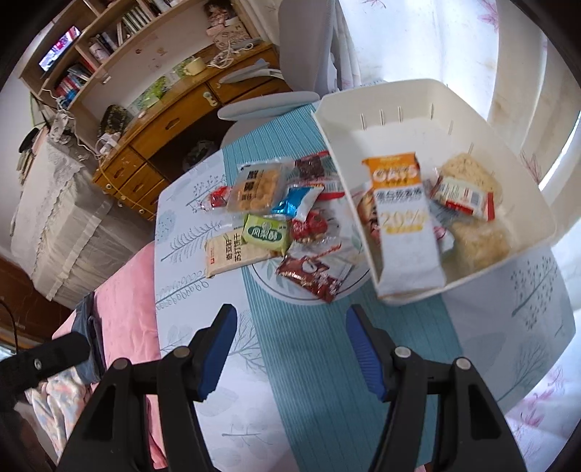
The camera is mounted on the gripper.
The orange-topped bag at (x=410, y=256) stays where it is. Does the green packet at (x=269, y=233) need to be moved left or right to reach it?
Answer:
Right
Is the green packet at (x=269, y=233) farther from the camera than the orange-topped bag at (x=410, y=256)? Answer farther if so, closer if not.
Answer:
Farther
